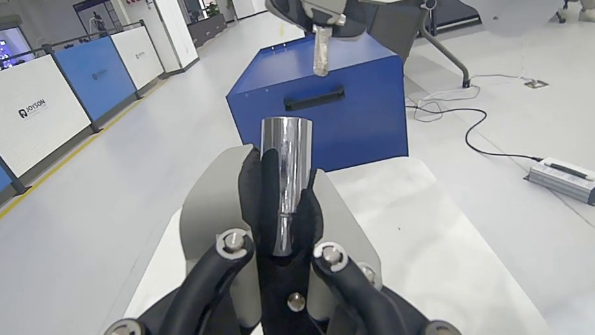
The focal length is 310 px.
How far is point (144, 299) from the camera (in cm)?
53.1
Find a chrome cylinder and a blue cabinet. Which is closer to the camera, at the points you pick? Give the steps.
Chrome cylinder: at (285, 174), depth ≈ 11.1 cm
Blue cabinet: at (357, 102), depth ≈ 71.5 cm
Comparison: 11.1 < 71.5
Answer: chrome cylinder
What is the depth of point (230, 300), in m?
0.082
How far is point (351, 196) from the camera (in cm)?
64.4
